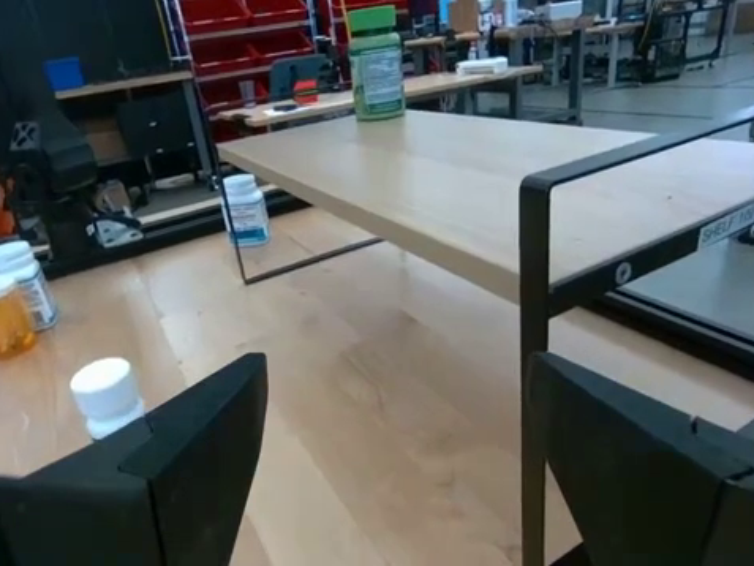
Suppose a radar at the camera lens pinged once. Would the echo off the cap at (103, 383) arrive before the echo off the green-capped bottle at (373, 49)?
Yes
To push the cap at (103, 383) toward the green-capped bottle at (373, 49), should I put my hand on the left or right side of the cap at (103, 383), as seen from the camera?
Left
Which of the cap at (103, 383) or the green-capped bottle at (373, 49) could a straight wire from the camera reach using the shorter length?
The cap
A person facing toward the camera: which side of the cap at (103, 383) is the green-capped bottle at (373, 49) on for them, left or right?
Left
